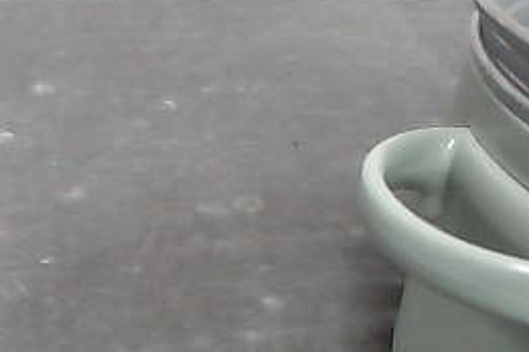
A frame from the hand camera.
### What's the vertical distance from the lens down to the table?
8.4 in

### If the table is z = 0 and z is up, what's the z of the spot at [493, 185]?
4.7 in

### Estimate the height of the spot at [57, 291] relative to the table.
0.0 in

